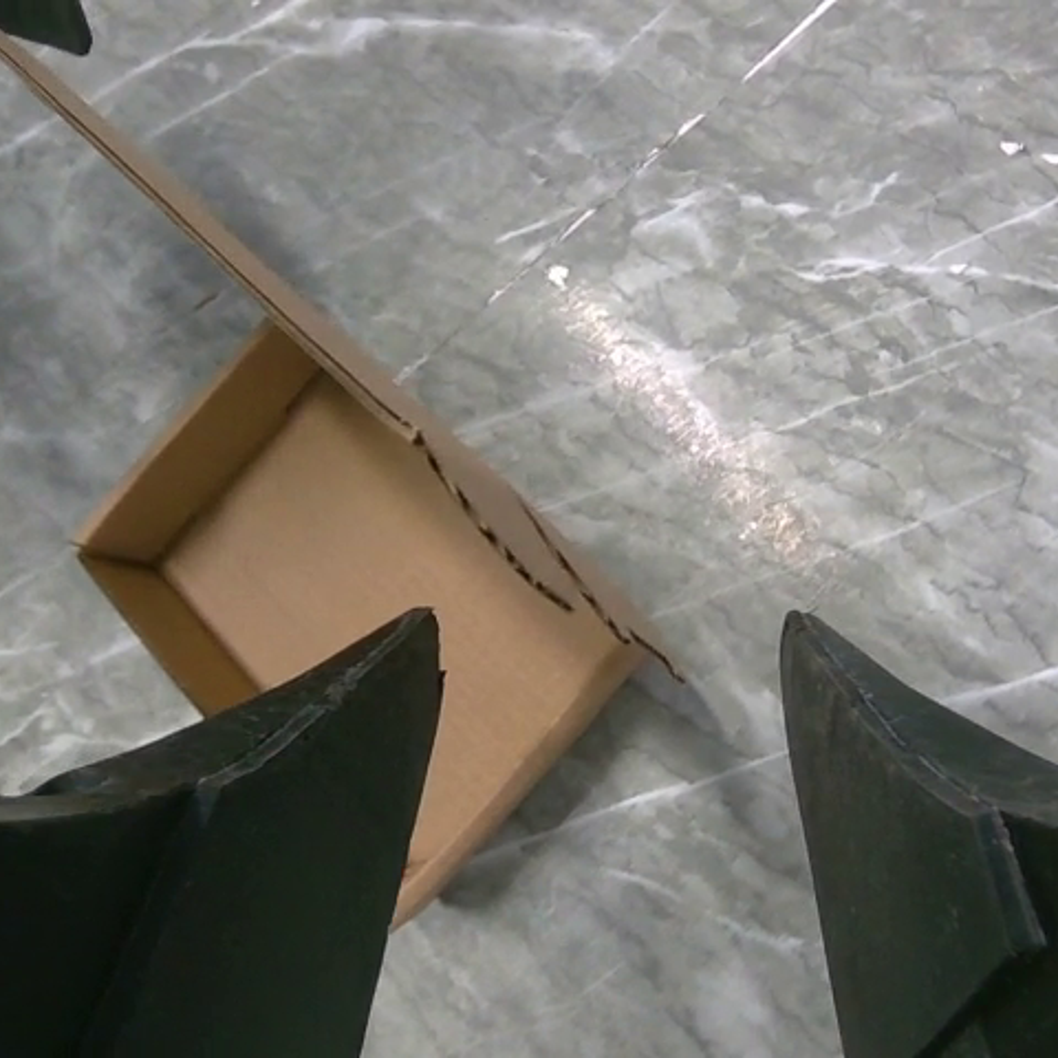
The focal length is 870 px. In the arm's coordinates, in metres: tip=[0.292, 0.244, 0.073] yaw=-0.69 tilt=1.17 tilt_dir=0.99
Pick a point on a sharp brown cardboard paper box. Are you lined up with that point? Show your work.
Sharp brown cardboard paper box: pixel (305, 508)
Going straight down, the gripper lands at: (678, 670)
Error right in the image ≈ -0.104 m
Error up in the image ≈ 0.046 m
Image right, in the arm's axes = (cos(yaw), sin(yaw)) = (cos(-0.69), sin(-0.69)) = (0.771, -0.637)
Image up, in the arm's axes = (-sin(yaw), cos(yaw)) = (0.637, 0.771)
Move = error right × image right + error up × image up = -0.104 × (0.771, -0.637) + 0.046 × (0.637, 0.771) = (-0.051, 0.102) m
Goal = tip + move = (0.292, 0.244) + (-0.051, 0.102) = (0.241, 0.346) m
Length of the move = √((-0.051)² + 0.102²) = 0.114 m
Lined up (within 0.02 m)? 0.114 ≥ 0.02, so no
